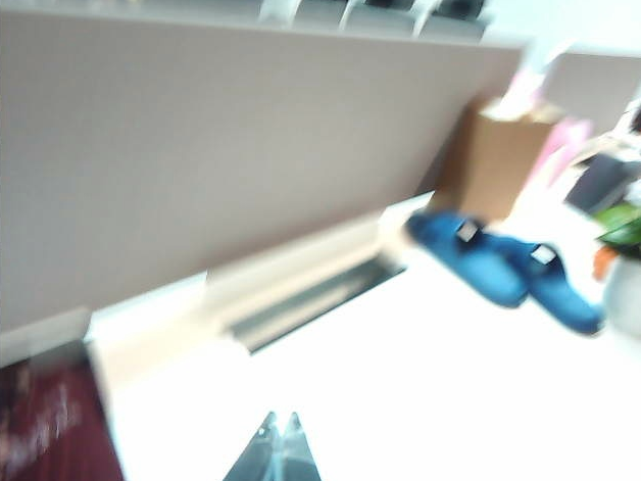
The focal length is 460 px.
- the spot at pixel [390, 118] distance to camera (m): 0.730
- the spot at pixel [342, 64] depth beyond the spot at pixel [79, 276] (m): 0.095
- camera range to the spot at pixel [613, 217] (m): 0.703
